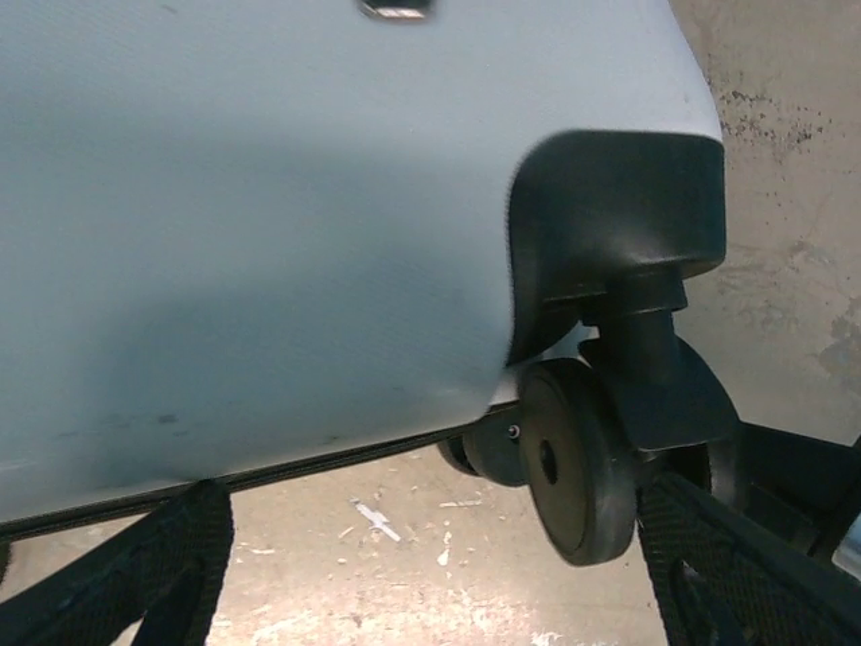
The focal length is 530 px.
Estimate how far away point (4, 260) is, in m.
0.07
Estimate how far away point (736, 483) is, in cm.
13.5
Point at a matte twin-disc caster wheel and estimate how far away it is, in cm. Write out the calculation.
Pixel: (579, 454)
Endpoints: (556, 359), (601, 561)
Apparent span = √((601 − 556)² + (561 − 359)²) = 207 px
Actual span ≈ 5.6 cm
Depth = focal length × actual span / apparent span = 530 × 5.6 / 207 = 14.3 cm
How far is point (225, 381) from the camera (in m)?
0.09
